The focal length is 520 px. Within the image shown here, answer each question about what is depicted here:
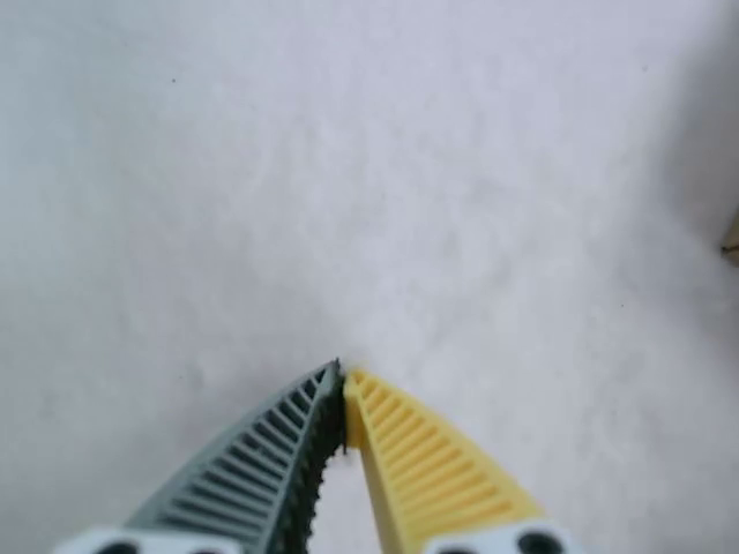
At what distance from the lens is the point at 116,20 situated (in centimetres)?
17.3

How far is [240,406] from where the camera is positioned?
0.153 meters

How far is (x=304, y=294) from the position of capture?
0.524ft

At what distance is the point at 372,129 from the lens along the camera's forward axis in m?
0.170

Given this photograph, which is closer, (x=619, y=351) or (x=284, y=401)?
(x=284, y=401)

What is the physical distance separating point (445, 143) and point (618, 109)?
6.0 cm

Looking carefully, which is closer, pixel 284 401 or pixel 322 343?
pixel 284 401

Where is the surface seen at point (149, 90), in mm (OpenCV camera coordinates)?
(-72, -61, 169)

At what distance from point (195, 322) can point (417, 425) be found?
8.1 centimetres

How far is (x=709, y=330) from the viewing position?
162mm

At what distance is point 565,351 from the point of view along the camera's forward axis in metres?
0.160

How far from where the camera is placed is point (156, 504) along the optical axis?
84 millimetres

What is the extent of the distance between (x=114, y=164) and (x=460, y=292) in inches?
4.55

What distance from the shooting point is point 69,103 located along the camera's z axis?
0.550ft

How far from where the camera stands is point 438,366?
0.517 feet

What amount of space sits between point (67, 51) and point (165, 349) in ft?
0.341

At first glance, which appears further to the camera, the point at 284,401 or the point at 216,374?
the point at 216,374

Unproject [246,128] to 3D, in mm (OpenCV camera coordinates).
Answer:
(-40, -48, 168)

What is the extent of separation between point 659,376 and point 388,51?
0.135 m

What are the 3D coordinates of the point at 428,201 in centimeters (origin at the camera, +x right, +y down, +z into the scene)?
(1.9, -2.5, 16.7)

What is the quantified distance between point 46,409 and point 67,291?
3.5cm
